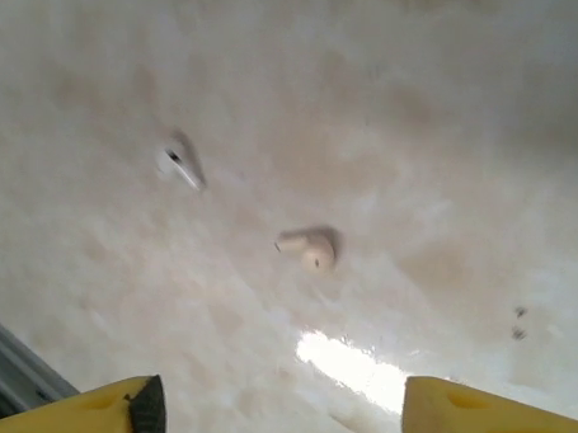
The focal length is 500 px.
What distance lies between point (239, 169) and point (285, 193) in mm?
30

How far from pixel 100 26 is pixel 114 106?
54 millimetres

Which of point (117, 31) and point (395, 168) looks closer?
point (395, 168)

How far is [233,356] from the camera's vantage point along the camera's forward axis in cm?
25.8

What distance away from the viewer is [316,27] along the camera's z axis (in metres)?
0.226

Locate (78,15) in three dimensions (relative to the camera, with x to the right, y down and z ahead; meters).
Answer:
(-0.140, -0.133, 0.325)

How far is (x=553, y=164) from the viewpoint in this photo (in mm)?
175

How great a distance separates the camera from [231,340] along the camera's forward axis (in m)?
0.258

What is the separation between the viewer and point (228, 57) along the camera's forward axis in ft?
0.837

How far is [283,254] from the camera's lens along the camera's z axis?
0.785 ft

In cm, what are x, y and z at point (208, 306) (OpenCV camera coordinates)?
(-4.3, 4.8, 26.7)

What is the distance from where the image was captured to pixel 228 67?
10.05 inches

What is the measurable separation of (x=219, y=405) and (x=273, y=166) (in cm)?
13.0

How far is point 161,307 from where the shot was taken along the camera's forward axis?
287 mm

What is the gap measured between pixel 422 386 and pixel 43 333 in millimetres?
341

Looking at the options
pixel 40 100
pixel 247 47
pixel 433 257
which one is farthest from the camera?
pixel 40 100

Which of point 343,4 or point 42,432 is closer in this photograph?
point 42,432
